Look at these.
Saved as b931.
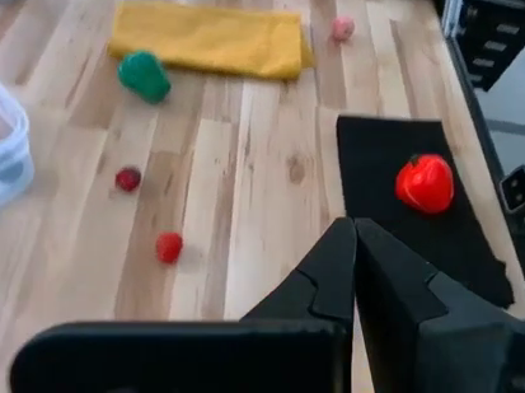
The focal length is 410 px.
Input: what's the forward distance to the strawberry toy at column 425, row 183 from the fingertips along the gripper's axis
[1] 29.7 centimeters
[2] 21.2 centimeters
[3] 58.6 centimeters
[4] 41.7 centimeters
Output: 1
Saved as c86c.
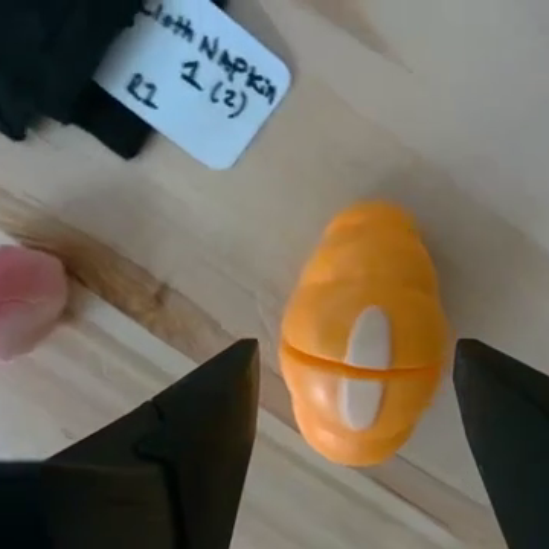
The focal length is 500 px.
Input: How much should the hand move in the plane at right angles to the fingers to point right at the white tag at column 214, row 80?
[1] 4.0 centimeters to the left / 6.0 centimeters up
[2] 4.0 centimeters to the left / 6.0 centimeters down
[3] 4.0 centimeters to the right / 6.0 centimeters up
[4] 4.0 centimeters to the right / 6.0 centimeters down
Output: 1
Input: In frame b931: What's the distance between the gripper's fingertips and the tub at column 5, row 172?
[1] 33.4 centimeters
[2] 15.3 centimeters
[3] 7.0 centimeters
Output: 1
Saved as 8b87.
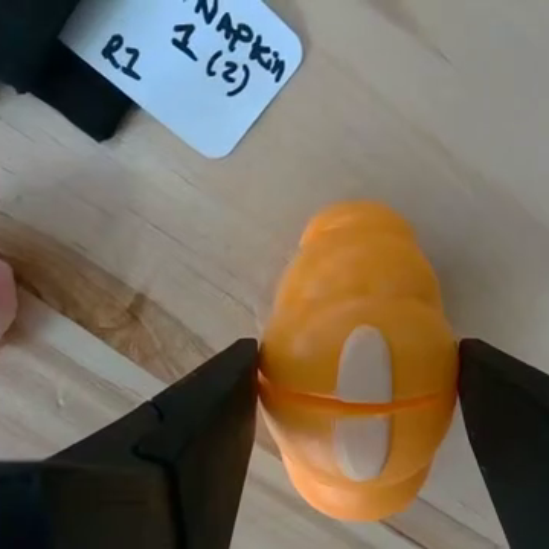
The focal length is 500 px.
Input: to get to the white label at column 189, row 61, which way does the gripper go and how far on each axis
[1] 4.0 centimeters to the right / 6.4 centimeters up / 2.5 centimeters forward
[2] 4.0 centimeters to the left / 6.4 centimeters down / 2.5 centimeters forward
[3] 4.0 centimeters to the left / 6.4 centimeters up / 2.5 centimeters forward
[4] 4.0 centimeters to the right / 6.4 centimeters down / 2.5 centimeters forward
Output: 3
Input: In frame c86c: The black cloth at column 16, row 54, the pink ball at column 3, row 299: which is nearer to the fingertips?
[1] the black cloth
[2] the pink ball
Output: 2
